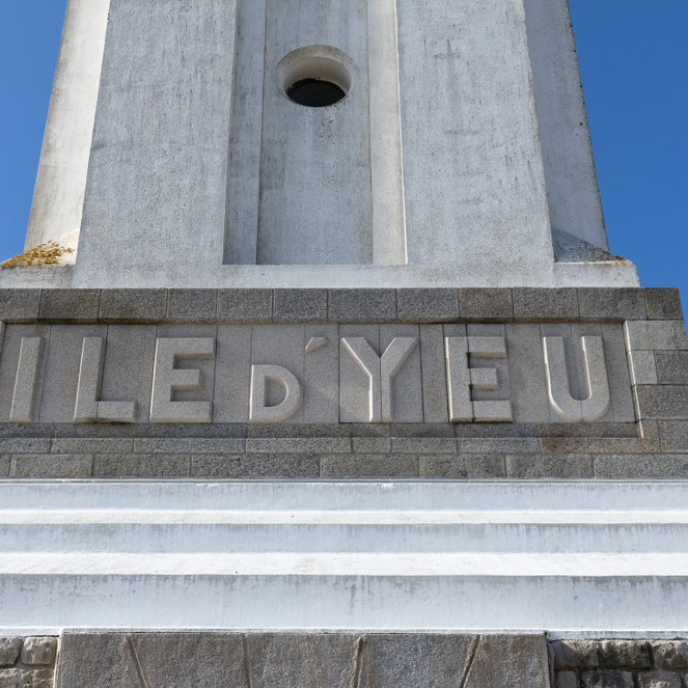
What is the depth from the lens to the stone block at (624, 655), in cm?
438.7
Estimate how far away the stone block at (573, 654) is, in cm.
436.3
